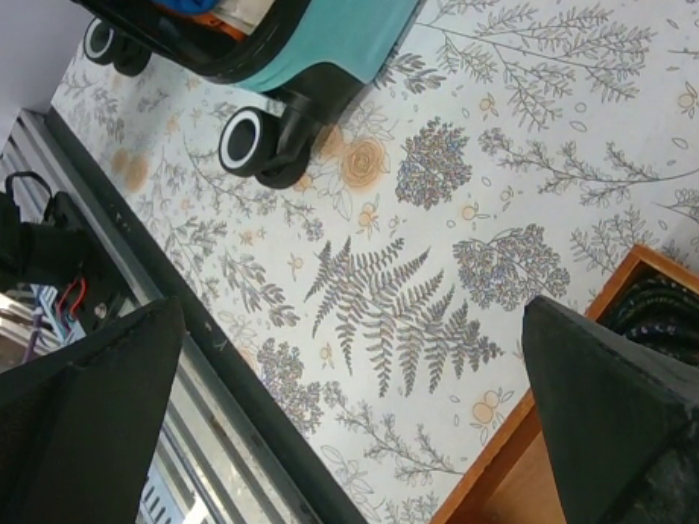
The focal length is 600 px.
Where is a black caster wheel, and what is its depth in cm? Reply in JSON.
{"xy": [251, 132], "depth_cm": 44.7}
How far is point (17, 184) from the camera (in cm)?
77.9
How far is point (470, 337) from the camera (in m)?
0.362
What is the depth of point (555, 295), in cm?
33.7
